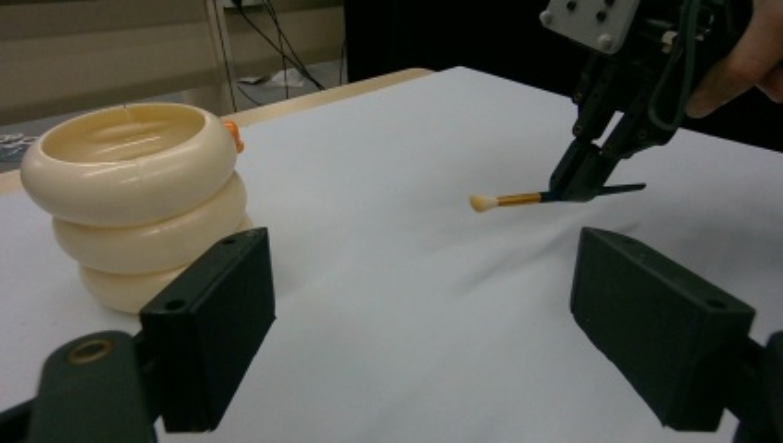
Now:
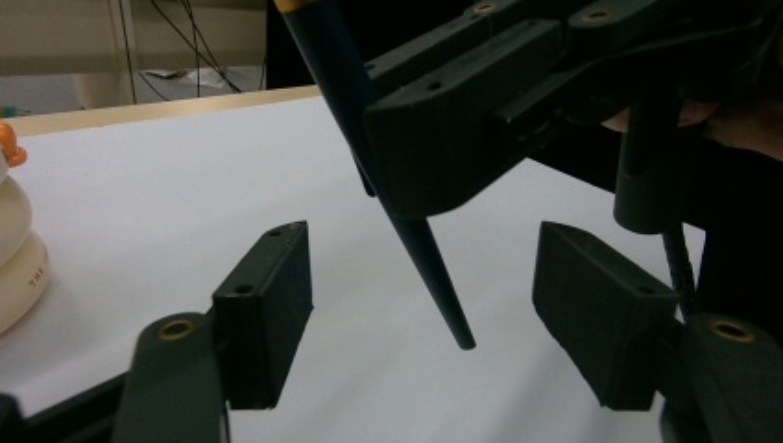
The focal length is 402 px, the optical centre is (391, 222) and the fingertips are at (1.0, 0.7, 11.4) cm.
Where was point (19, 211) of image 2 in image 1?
[237, 198]
